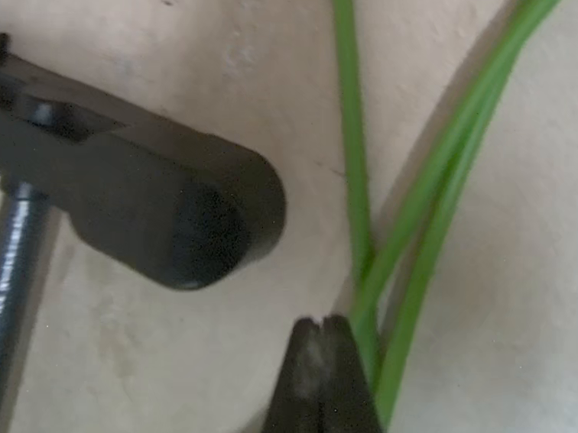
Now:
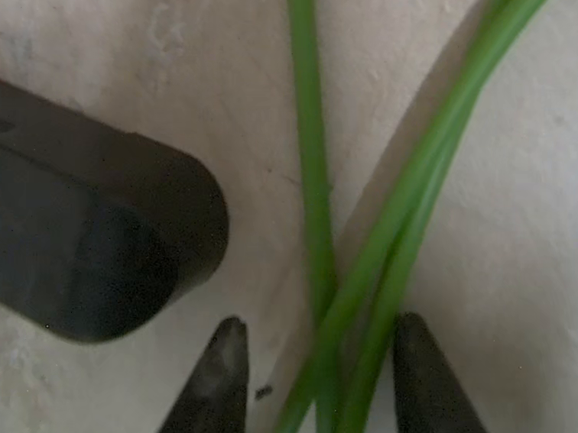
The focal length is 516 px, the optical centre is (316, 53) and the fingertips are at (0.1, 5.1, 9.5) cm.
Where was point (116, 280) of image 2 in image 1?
[203, 243]
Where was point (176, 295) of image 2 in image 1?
[246, 259]
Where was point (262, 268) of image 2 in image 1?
[313, 246]
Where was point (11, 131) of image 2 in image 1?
[124, 128]
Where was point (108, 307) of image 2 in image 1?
[196, 263]
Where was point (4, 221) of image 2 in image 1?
[120, 195]
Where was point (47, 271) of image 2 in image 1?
[151, 234]
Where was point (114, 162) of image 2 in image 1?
[202, 152]
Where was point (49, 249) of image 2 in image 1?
[153, 217]
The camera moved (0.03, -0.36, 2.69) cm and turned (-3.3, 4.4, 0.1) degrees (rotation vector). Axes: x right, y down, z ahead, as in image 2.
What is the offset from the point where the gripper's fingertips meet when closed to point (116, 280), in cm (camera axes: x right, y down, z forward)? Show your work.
Match in image 1: (203, 243)
Lens distortion: small
Without the rotation = (203, 243) rotated by (3.3, -4.4, -0.1) degrees = (164, 214)
Parallax in y = 214 - 280 = -66 px
Pixels from centre = 214 - 53 = 161 px
Depth = (focal length * move down - pixels from centre * move ahead) / parallax = (516 * (-0.36) - 161 * 2.69) / (-66) = (-185.76 - 433.09) / (-66) = -618.85 / (-66) = 9.4 cm
Right of the camera: about -3.6 cm
Down from the camera: about 3.9 cm
From the fingertips = (right, down, depth) - fingertips = (-3.6, 3.9, 9.4) - (0.1, 5.1, 9.5) = (-3.7, -1.2, -0.1) cm
Between the fingers? maybe
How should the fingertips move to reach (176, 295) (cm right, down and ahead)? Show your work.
Match in image 1: (246, 259)
Lens distortion: small
Without the rotation = (246, 259) rotated by (3.3, -4.4, -0.1) degrees = (207, 228)
Parallax in y = 228 - 295 = -67 px
Pixels from centre = 228 - 53 = 175 px
Depth = (focal length * move down - pixels from centre * move ahead) / parallax = (516 * (-0.36) - 175 * 2.69) / (-67) = (-185.76 - 470.75) / (-67) = -656.51 / (-67) = 9.8 cm
Right of the camera: about -2.7 cm
Down from the camera: about 4.3 cm
From the fingertips = (right, down, depth) - fingertips = (-2.7, 4.3, 9.8) - (0.1, 5.1, 9.5) = (-2.8, -0.8, 0.3) cm
Between the fingers? maybe
